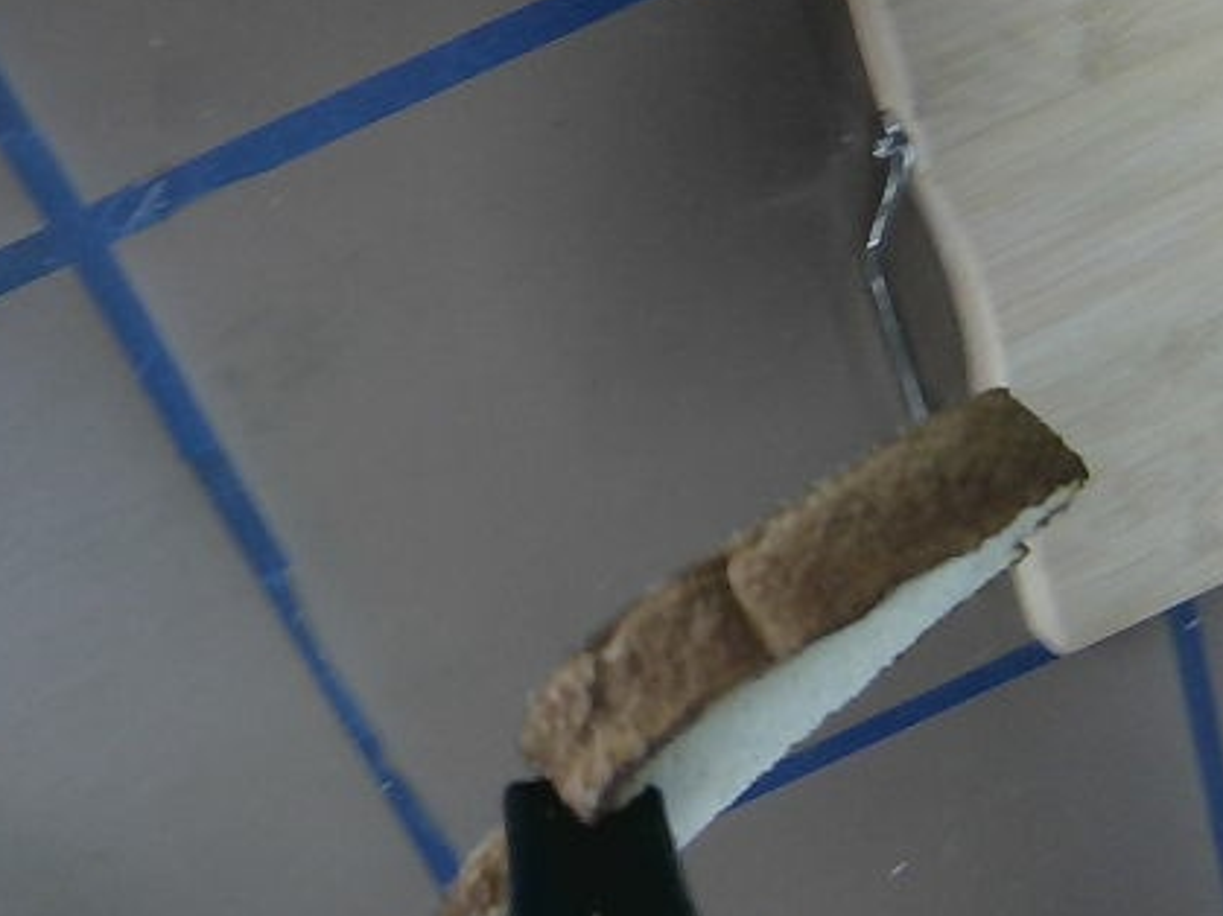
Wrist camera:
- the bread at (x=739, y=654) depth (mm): 154
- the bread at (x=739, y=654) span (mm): 75
